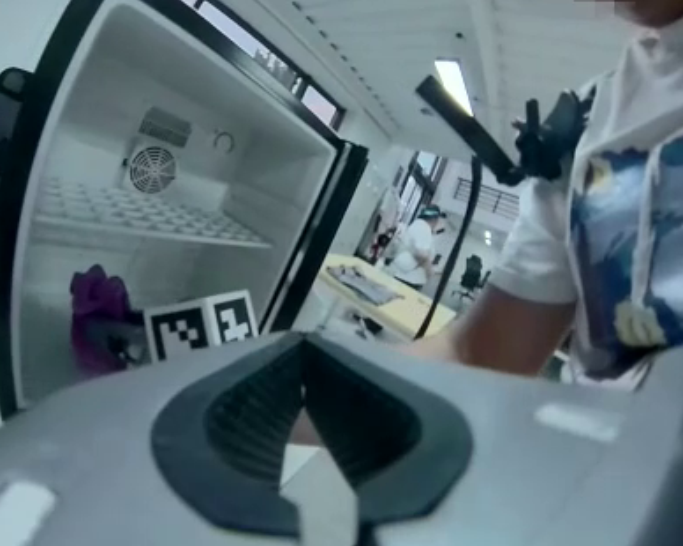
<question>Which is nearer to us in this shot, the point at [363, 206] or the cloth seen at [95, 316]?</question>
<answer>cloth seen at [95, 316]</answer>
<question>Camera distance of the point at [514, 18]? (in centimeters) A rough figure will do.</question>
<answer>106</answer>
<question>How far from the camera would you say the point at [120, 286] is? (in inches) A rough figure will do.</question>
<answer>10</answer>
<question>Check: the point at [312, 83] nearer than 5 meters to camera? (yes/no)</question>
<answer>yes</answer>
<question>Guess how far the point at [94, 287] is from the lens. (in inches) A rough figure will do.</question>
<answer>9</answer>
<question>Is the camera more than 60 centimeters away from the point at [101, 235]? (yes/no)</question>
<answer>no</answer>
